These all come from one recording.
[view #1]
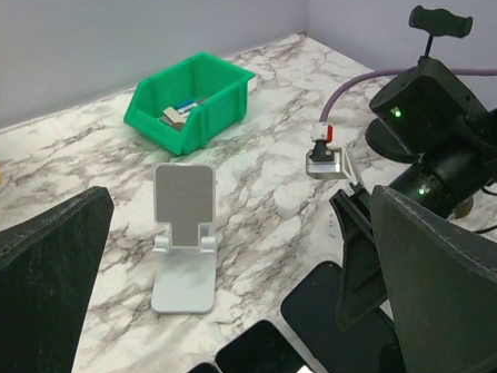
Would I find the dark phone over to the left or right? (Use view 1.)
Right.
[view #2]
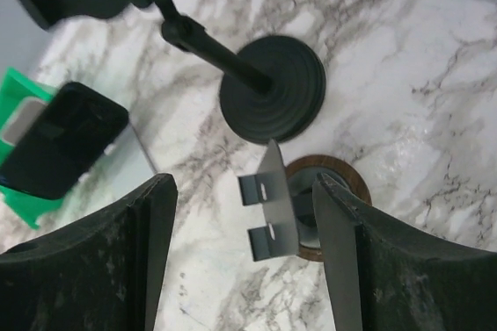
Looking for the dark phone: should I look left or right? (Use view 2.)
Left.
